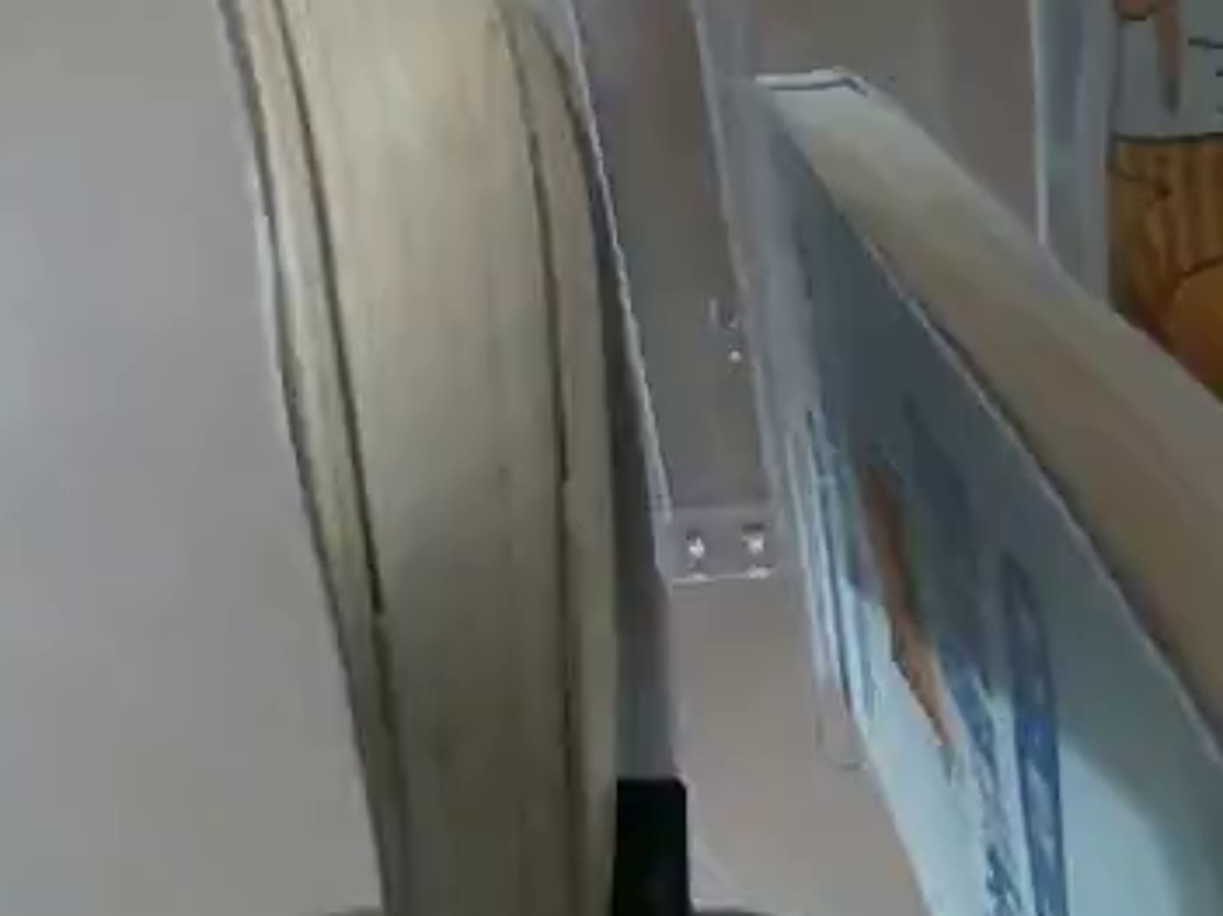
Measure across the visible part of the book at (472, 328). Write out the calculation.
Real size ~ 2.2 cm
Edges: (284, 370), (597, 301)
Size in pixels = sqrt((597 - 284)**2 + (370 - 301)**2) = 321 px
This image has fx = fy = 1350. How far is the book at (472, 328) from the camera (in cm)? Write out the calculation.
Depth = focal length * real size / size in pixels = 1350 * 2.2 / 321 = 9.3 cm
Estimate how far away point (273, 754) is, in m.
0.52
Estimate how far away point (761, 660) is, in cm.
47.8
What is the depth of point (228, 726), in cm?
51.9
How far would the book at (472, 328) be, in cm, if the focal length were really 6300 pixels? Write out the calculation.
Depth = focal length * real size / size in pixels = 6300 * 2.2 / 321 = 43.2 cm
